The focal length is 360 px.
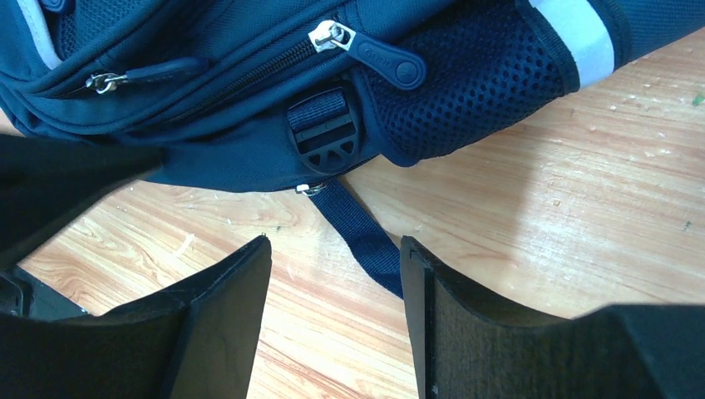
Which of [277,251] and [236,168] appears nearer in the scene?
[236,168]

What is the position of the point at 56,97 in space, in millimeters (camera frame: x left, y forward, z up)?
(124, 149, 42)

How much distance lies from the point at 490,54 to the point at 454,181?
3.56 inches

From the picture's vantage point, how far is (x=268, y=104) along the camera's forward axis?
0.151 m

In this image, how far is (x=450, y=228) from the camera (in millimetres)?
200

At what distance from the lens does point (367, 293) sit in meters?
0.224

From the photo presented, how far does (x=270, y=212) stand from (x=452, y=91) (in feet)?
0.534

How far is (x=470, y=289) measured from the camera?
3.50 inches

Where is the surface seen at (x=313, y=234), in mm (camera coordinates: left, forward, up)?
(24, 237, -25)

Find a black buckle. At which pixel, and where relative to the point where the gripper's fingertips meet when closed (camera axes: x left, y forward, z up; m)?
(324, 129), offset (0.004, -0.001, 0.048)

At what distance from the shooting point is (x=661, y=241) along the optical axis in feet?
0.532

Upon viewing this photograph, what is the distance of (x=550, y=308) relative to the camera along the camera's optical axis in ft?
0.601

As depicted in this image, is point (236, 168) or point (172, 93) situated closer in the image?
point (172, 93)

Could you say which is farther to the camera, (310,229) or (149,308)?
(310,229)

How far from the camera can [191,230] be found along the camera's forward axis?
0.922 ft

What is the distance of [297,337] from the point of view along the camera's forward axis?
0.249 metres

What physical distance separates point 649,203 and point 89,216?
42.1 cm

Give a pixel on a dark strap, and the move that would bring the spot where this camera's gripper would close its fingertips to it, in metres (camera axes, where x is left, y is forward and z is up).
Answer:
(357, 229), offset (-0.011, 0.069, 0.000)

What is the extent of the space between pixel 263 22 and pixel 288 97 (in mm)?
30
